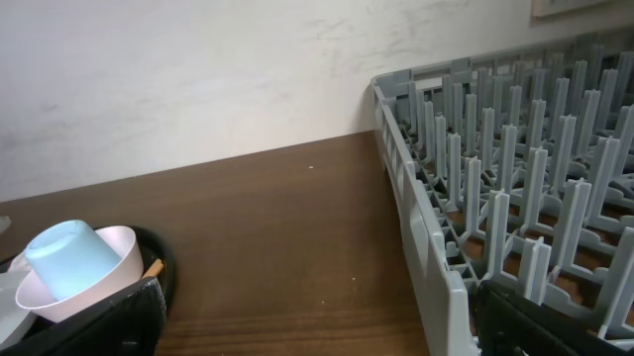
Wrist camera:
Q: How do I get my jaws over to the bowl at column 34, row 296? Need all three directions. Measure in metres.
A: 0.290 to the left; 0.177 down; 0.174 forward
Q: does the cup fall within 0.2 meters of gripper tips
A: Nope.
